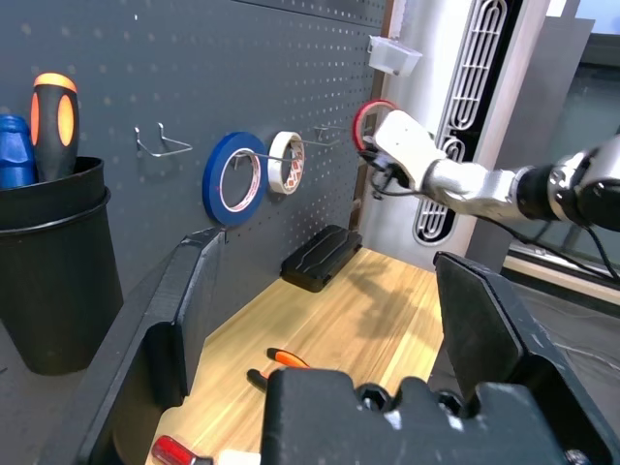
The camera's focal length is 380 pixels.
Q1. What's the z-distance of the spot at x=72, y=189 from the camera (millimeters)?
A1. 229 mm

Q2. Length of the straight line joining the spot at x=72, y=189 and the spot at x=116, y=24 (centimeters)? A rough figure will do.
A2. 15 cm

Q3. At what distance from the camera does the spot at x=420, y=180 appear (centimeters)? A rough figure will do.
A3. 53 cm

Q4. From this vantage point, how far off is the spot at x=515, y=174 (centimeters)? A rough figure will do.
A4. 47 cm

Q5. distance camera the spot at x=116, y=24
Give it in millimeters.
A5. 299 mm

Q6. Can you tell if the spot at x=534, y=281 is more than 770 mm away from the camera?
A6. yes

